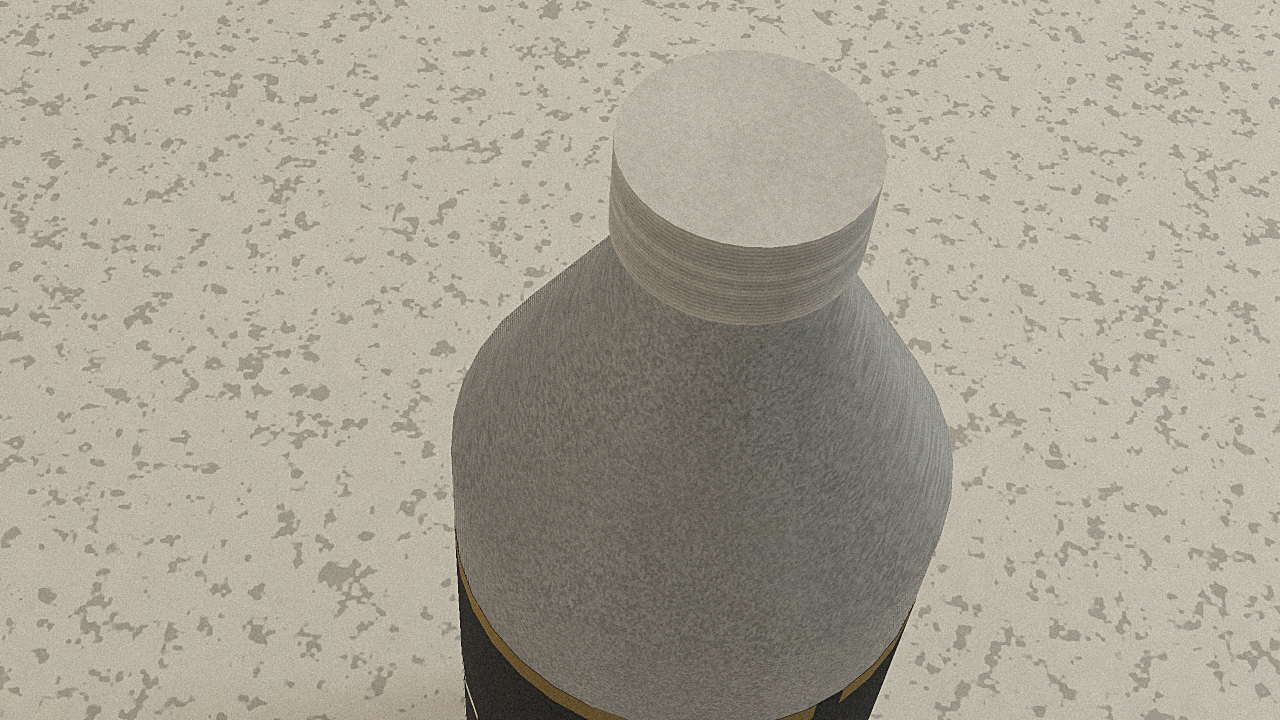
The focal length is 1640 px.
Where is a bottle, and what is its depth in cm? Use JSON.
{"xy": [703, 428], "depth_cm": 19.1}
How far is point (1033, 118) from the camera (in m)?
0.454
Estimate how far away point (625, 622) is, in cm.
20.2
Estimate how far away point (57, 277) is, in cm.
40.0
